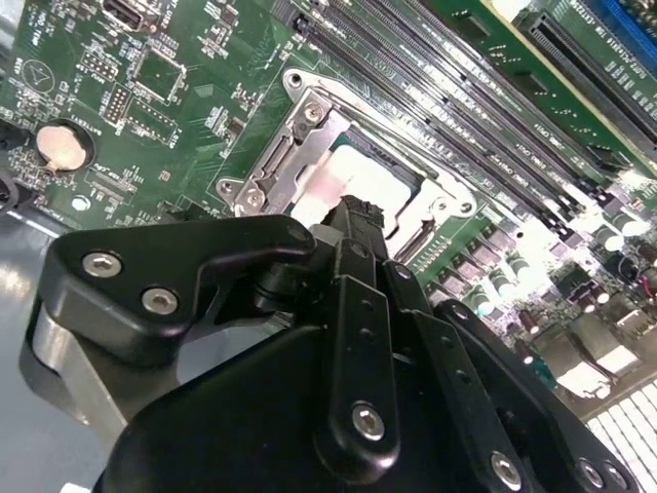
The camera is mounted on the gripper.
I'd like the distance from the camera to pixel column 458, row 272. Tell me briefly.
201 millimetres.
Pixel column 629, row 355 or pixel column 542, row 63, farther from camera? Tell me briefly.
pixel column 629, row 355
What distance separates pixel column 195, row 154 from the camera? Tell me briefly.
Looks like 176 millimetres.
Which one is closer to the lens, pixel column 130, row 192 or pixel column 424, row 26, in this image? Answer in a sentence.
It's pixel column 424, row 26.
I want to know how far pixel column 335, row 49 is from the camera. Answer in a sentence.
It's about 153 millimetres away.
